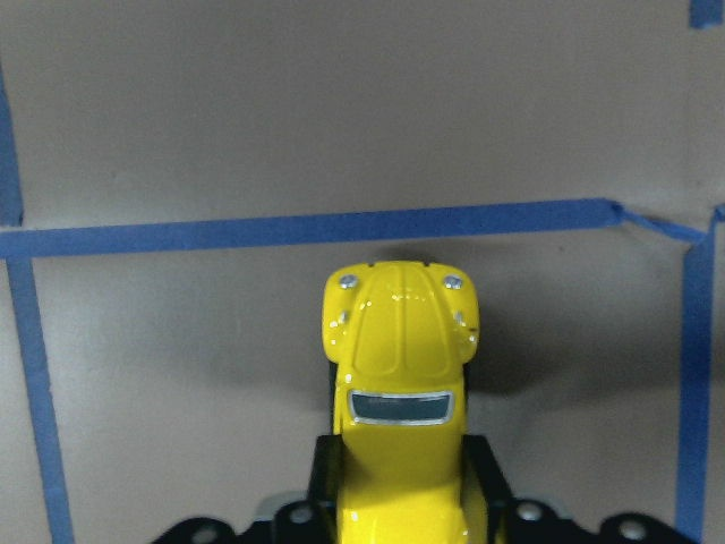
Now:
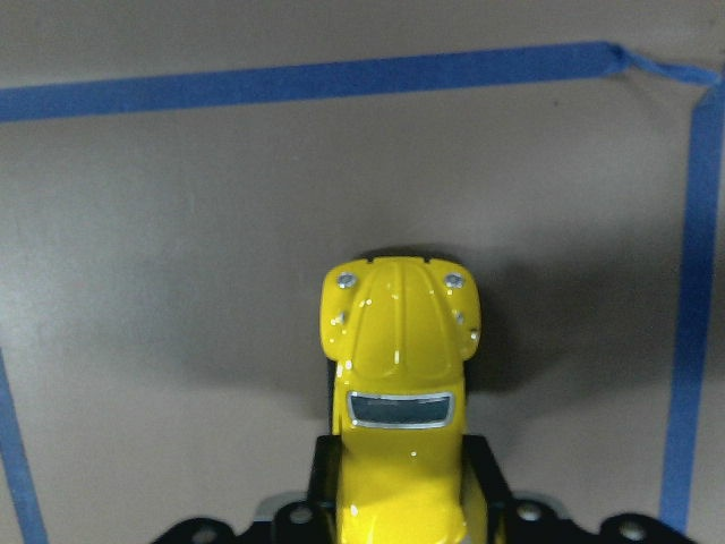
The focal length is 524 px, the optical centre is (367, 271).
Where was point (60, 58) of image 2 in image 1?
[132, 204]
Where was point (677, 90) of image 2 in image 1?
[670, 240]
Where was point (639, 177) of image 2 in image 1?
[638, 314]
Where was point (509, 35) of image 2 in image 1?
[519, 192]
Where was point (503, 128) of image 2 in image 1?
[515, 270]
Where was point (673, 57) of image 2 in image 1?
[665, 212]
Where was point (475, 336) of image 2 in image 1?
moved
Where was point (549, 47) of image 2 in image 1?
[555, 202]
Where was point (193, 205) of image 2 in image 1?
[239, 329]
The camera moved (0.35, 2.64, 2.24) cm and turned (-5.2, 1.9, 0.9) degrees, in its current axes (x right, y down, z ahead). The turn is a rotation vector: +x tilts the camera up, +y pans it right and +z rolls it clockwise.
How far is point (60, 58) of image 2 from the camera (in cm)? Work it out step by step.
Match in image 1: (132, 204)
Lens distortion: small
With the camera's turn undone = (132, 204) rotated by (5.2, -1.9, -0.9) degrees = (105, 157)
Disparity in y = 157 - 58 = 99 px
Pixels from centre = 157 - 271 = -114 px
Depth = (focal length * move down - pixels from centre * move ahead) / disparity = (524 * 2.64 - (-114) * 2.24) / 99 = (1383.36 - (-255.36)) / 99 = 1638.72 / 99 = 16.6 cm
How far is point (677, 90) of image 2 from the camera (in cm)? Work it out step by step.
Match in image 1: (670, 240)
Lens distortion: small
With the camera's turn undone = (670, 240) rotated by (5.2, -1.9, -0.9) degrees = (649, 188)
Disparity in y = 188 - 90 = 98 px
Pixels from centre = 188 - 271 = -83 px
Depth = (focal length * move down - pixels from centre * move ahead) / disparity = (524 * 2.64 - (-83) * 2.24) / 98 = (1383.36 - (-185.92)) / 98 = 1569.28 / 98 = 16.0 cm
